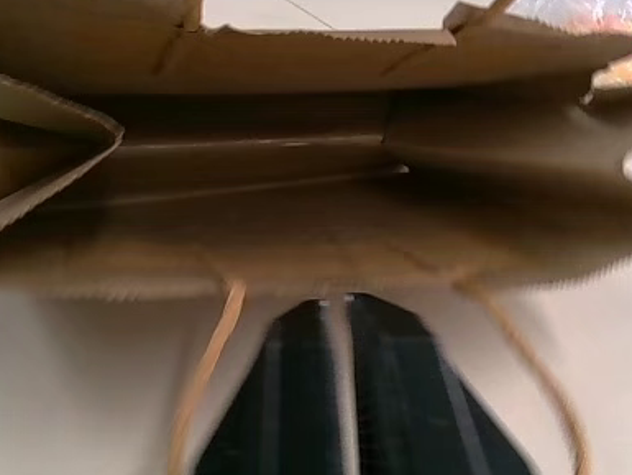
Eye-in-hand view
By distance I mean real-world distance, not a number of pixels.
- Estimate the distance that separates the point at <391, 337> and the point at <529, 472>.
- Approx. 2.1 cm
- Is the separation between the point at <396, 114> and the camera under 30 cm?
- Yes
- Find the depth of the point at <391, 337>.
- Approx. 7.7 cm
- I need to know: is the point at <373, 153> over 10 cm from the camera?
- Yes
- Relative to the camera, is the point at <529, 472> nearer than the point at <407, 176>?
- Yes
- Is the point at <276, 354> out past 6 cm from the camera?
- Yes
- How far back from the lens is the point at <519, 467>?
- Approx. 6.5 cm
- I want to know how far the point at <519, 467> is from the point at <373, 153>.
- Approx. 20.2 cm
